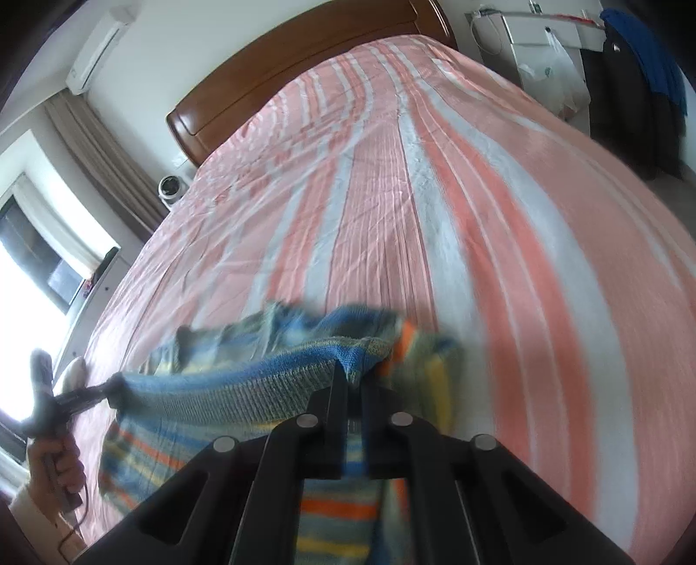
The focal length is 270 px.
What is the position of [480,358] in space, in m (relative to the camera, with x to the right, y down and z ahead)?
(0.068, 0.032, 0.130)

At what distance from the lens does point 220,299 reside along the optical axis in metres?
0.300

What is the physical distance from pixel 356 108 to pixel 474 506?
2.882 ft

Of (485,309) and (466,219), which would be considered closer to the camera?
(485,309)

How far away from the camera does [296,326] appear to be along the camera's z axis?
7.84 inches

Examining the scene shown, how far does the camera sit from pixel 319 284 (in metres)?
0.231

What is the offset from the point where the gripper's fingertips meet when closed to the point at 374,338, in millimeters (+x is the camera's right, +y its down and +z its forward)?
(11, -13, 23)

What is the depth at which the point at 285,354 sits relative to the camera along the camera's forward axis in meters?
0.152

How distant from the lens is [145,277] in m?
0.594

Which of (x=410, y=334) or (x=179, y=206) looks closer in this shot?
(x=410, y=334)

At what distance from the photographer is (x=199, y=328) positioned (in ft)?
0.927

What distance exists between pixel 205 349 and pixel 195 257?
0.902 ft

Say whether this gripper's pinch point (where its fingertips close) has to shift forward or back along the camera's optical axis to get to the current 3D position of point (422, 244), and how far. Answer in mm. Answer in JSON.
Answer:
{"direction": "forward", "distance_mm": 64}

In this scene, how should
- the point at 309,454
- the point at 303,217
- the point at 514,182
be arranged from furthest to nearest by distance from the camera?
the point at 303,217 → the point at 514,182 → the point at 309,454

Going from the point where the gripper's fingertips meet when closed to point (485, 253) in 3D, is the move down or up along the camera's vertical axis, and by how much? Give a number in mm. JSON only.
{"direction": "up", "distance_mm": 66}

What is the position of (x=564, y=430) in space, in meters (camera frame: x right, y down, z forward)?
(0.100, 0.063, 0.086)

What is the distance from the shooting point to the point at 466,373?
0.427 feet

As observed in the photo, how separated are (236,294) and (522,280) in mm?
278

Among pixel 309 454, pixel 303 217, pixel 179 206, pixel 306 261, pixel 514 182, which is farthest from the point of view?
pixel 179 206

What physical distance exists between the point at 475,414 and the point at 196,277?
1.389 ft

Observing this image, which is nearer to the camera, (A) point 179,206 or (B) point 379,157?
(B) point 379,157

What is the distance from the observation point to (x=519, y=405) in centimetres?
10.6

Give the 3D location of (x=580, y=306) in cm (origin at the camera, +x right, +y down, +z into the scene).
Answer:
(12.4, 0.4, 10.8)

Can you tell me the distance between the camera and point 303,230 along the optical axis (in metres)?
0.307

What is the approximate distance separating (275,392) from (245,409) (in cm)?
3.7

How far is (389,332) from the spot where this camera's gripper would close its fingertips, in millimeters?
37

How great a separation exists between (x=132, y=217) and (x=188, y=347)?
222.3 centimetres
